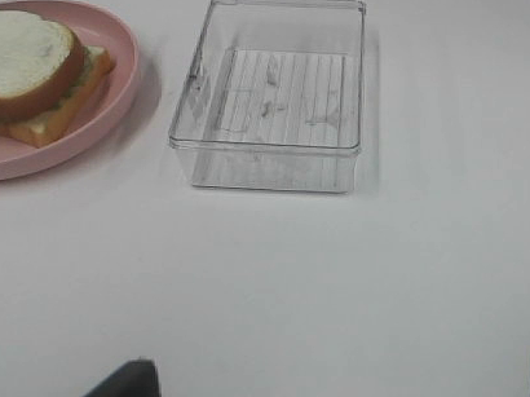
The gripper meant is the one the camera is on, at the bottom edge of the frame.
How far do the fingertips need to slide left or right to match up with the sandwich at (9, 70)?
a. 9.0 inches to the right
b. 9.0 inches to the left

b. 9.0 inches to the left

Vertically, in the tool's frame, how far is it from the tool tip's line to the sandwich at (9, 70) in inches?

0.4 inches up

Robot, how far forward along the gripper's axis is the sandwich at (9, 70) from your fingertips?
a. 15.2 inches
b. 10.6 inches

a. 15.2 inches

